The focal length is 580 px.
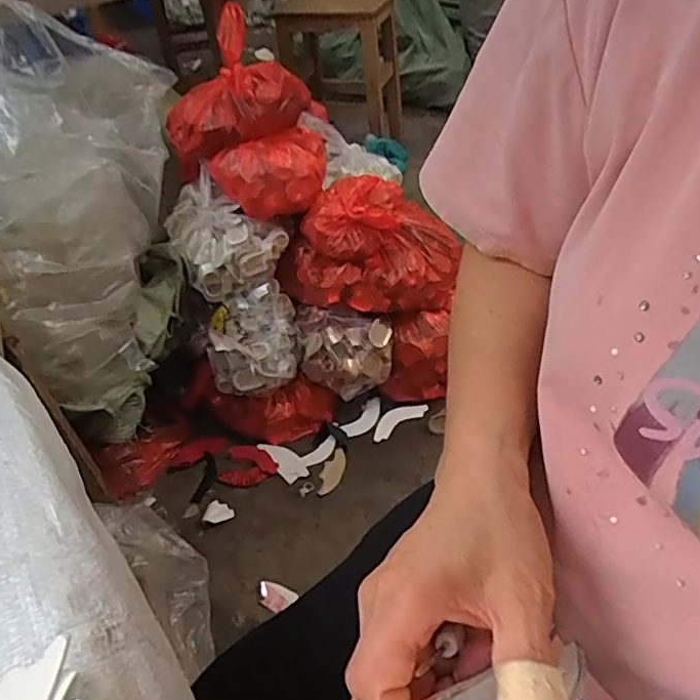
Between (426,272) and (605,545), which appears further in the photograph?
(426,272)

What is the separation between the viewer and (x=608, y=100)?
0.718 feet

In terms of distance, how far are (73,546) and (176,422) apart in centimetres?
90.5

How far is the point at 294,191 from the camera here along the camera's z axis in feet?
3.512

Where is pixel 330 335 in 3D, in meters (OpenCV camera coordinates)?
(-0.038, -0.028, 1.127)

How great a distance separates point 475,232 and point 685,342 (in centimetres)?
15.3

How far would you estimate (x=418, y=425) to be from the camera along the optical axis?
1.213 m

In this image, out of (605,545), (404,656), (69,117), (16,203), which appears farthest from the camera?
(69,117)

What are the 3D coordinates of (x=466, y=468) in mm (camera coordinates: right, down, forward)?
(51, 52, 251)

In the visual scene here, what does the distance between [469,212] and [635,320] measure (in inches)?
5.40

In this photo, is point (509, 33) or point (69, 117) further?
point (69, 117)

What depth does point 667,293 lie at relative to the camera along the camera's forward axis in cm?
20.0

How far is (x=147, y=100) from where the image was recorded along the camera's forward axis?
1.134m

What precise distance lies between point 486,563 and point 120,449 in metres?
1.005

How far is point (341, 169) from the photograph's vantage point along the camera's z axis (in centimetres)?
119.4

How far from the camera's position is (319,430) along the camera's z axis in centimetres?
121.1

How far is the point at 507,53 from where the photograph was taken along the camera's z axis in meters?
0.275

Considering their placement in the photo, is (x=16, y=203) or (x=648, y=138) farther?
(x=16, y=203)

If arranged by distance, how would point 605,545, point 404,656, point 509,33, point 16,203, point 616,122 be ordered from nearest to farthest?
point 404,656
point 616,122
point 605,545
point 509,33
point 16,203

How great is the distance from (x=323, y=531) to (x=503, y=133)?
89.4cm

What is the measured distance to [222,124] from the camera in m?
1.055

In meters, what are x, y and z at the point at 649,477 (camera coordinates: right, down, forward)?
(0.111, 0.047, 0.215)

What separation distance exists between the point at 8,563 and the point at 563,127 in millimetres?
338
